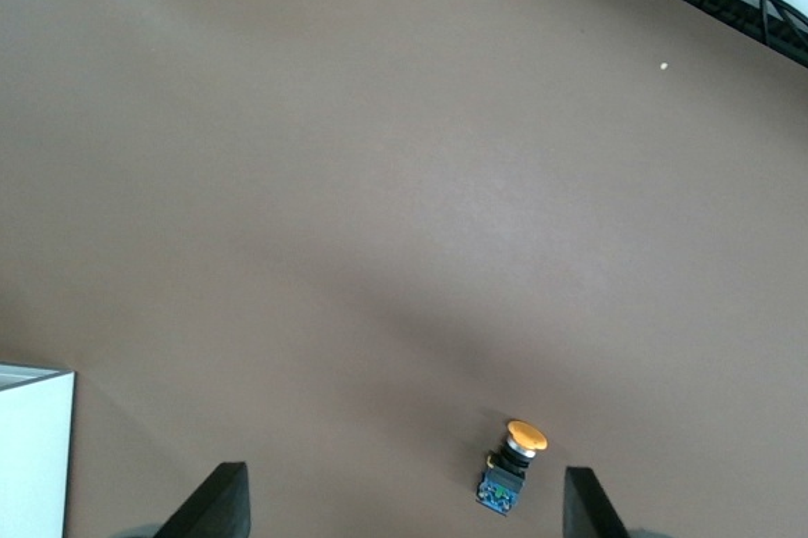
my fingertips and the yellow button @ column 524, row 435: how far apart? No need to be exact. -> 34cm away.
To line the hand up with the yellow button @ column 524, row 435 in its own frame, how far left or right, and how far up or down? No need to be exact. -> Shift 8cm to the right and 11cm down.
